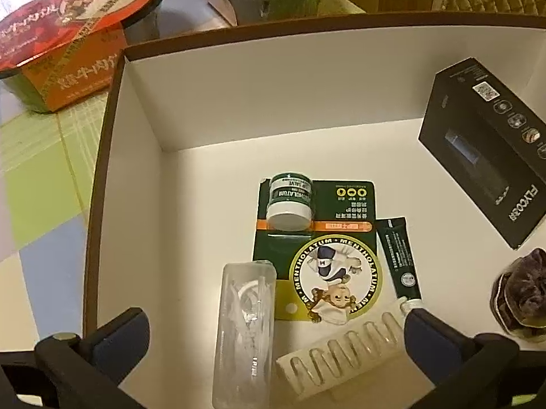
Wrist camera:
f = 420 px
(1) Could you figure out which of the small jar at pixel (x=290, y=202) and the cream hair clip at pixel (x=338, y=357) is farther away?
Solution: the small jar
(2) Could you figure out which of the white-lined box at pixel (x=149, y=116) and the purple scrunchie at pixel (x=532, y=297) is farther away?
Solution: the white-lined box
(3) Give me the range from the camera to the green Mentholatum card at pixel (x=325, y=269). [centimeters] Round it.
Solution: approx. 30 cm
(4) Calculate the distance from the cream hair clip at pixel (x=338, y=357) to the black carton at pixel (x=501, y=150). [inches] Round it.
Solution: approx. 7 in
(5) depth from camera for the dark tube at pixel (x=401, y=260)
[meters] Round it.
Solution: approx. 0.29 m
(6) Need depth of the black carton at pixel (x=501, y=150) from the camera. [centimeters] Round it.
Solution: approx. 26 cm
